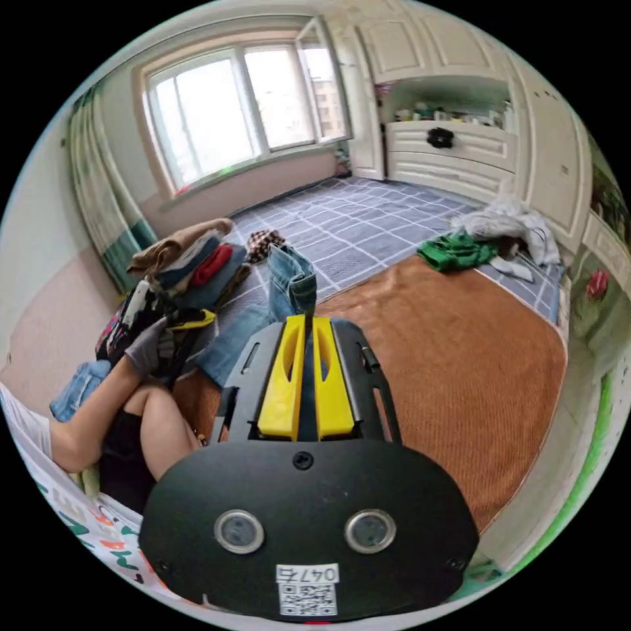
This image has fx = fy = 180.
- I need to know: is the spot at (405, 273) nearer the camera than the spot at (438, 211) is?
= Yes
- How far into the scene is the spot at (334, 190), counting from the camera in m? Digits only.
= 1.48
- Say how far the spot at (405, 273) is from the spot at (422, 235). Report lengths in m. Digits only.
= 0.33
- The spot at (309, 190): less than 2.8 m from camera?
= Yes
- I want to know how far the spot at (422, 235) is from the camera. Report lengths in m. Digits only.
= 0.74
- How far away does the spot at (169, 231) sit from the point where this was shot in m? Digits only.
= 1.33
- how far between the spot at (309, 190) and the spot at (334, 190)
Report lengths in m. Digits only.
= 0.32
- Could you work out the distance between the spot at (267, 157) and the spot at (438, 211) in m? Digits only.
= 1.63
